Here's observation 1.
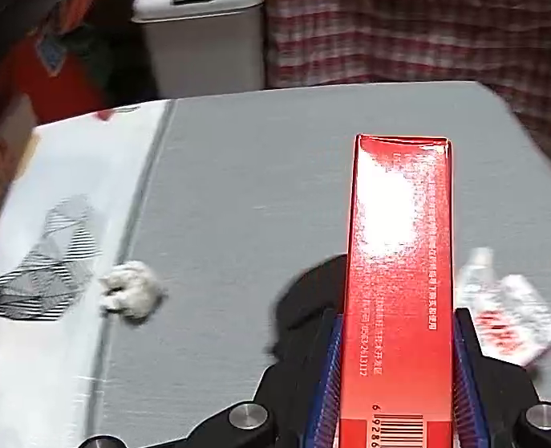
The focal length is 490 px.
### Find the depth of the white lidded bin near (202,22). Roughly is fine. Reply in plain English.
Depth: 67 cm.

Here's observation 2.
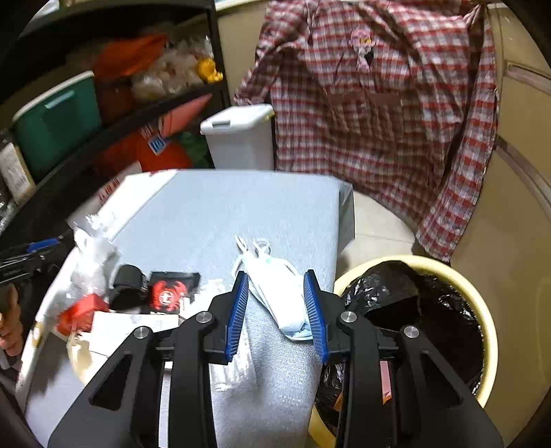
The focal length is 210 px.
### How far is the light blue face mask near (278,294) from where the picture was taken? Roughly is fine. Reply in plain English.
Close to 18 cm.

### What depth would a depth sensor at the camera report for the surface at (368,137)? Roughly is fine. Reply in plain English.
Roughly 65 cm from the viewpoint.

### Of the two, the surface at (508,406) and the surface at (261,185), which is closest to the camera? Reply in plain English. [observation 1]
The surface at (508,406) is closer to the camera.

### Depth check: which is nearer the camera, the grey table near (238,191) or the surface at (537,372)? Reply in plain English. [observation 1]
The surface at (537,372) sits closer.

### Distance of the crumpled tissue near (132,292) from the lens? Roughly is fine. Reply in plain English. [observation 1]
It's about 30 cm away.

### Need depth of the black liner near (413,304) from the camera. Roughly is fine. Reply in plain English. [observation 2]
About 18 cm.

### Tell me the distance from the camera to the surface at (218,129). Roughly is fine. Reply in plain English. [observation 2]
Roughly 58 cm.

